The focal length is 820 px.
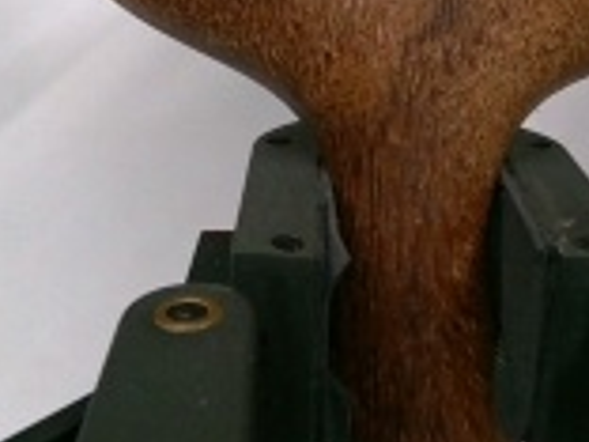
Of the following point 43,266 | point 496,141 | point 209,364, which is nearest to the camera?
point 209,364

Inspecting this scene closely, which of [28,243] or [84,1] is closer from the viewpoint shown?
[28,243]

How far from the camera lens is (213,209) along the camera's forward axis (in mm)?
213

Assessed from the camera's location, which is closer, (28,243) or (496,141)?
(496,141)

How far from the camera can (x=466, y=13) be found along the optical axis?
3.27 inches

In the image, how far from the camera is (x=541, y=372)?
0.253 ft

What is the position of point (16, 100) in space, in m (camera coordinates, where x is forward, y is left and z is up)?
(0.240, 0.079, 0.035)

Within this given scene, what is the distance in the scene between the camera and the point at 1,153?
0.227m

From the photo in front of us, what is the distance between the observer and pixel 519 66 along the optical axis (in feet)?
0.273

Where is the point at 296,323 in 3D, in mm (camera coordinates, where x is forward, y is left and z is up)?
(77, 0, -9)

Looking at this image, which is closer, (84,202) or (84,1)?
(84,202)

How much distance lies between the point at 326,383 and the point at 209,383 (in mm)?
20

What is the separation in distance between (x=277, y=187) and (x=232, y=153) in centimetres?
13.7

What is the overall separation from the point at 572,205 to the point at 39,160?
0.566 ft

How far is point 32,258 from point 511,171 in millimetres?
145

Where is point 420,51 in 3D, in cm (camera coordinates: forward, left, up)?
(8.4, -1.3, 1.8)

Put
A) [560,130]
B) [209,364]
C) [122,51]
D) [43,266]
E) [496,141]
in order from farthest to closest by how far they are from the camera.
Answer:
[122,51]
[560,130]
[43,266]
[496,141]
[209,364]

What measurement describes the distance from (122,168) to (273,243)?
150 mm

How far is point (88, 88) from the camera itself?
243mm

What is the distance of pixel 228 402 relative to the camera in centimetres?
6.2

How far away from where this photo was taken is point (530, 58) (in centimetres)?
8.3

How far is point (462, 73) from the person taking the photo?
0.275ft
